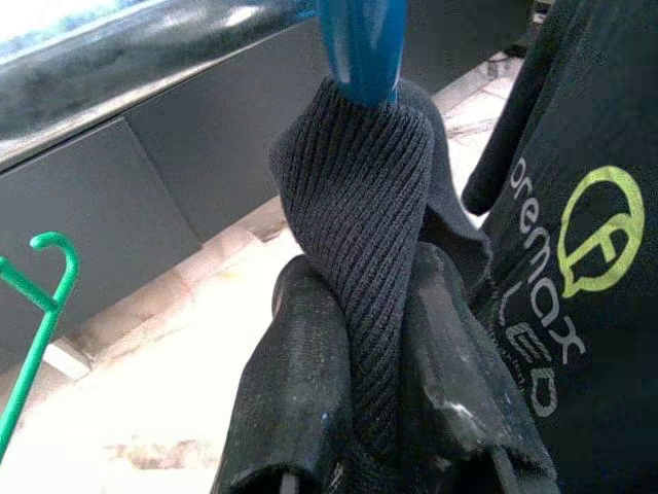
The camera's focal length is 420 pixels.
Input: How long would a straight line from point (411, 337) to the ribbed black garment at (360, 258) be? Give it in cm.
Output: 1.5 centimeters
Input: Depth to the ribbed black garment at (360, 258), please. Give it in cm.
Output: 6.9 centimeters
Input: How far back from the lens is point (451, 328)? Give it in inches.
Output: 2.5 inches
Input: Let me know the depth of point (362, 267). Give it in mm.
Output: 69 millimeters
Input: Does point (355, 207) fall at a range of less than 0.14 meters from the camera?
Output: Yes
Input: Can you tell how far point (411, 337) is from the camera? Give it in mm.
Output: 64 millimeters
